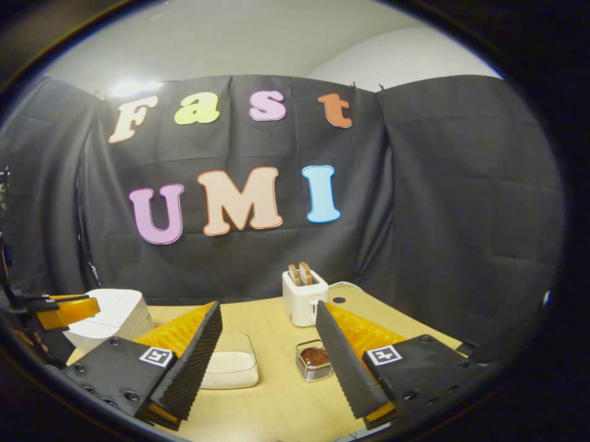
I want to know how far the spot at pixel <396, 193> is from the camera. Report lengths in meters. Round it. 1.06
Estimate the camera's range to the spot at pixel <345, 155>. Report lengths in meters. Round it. 1.02
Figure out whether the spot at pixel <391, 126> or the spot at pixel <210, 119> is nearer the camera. spot at pixel <210, 119>
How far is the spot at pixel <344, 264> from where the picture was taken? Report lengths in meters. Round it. 0.98
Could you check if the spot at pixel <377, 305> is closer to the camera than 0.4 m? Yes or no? No
